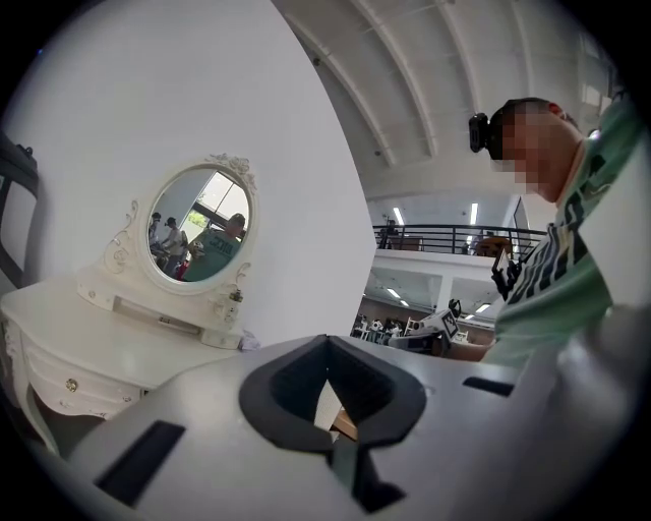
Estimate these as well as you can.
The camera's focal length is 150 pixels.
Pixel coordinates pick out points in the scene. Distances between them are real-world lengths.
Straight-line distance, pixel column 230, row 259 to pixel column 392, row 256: 3.56 meters.
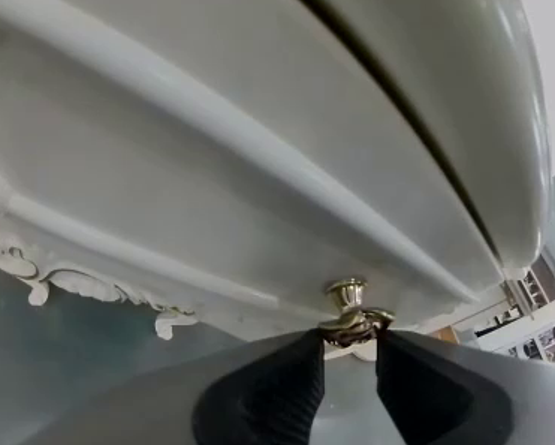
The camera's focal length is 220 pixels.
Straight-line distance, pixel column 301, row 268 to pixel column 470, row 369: 0.07 meters.
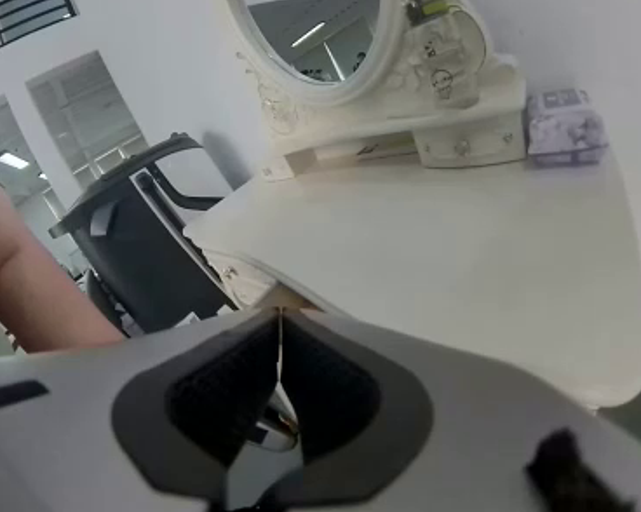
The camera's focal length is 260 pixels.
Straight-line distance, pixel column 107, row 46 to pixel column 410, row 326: 2.64 meters.
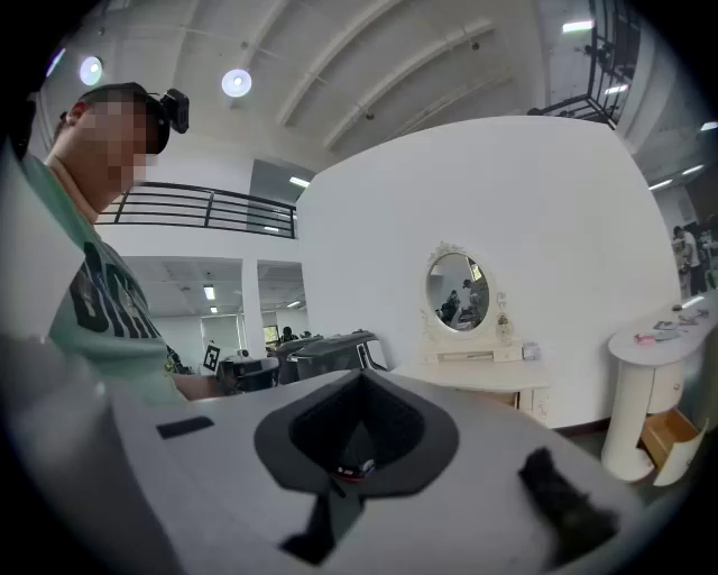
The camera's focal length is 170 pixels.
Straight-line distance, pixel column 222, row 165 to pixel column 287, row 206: 1.76 meters.
